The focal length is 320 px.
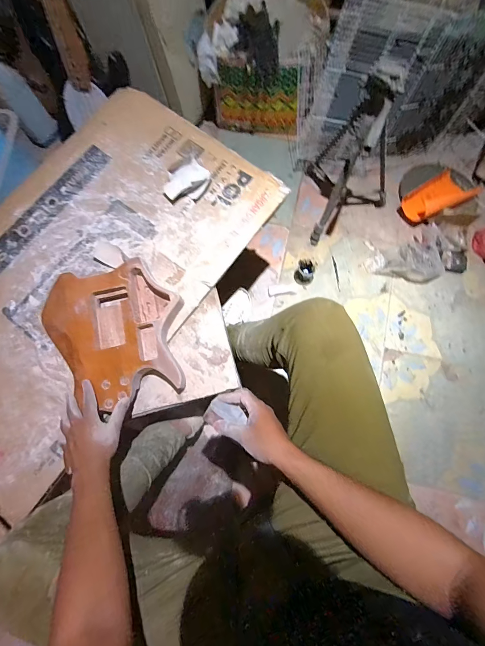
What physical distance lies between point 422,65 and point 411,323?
0.756 m

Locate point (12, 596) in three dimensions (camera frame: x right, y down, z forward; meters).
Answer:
(-0.306, 0.363, 0.429)

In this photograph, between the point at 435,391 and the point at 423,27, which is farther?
the point at 435,391

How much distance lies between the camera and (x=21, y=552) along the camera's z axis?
1.465 ft

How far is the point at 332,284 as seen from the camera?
1.137 metres

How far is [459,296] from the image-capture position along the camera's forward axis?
3.634 feet

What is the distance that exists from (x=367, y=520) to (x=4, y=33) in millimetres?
2048

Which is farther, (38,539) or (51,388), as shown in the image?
(51,388)

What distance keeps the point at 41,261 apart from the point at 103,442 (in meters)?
0.449

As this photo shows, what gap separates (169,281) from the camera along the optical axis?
709 mm

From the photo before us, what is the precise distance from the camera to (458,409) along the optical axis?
1003 millimetres

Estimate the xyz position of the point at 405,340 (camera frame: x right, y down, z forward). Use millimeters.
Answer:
(558, 60, 1079)

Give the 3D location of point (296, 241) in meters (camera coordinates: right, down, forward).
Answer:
(0.203, -0.310, 1.190)

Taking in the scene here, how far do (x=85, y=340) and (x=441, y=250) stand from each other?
1.149m

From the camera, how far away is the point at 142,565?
465 mm

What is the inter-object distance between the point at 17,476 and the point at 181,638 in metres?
0.435

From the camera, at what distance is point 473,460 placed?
3.179ft

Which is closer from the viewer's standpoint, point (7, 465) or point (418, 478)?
point (7, 465)

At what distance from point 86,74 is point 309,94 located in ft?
2.306

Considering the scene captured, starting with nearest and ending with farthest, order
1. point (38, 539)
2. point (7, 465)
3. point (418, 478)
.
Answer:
point (38, 539) < point (7, 465) < point (418, 478)

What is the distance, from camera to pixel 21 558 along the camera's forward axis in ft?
1.455

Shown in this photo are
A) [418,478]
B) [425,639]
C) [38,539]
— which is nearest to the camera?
[425,639]

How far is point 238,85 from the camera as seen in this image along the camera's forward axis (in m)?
1.095
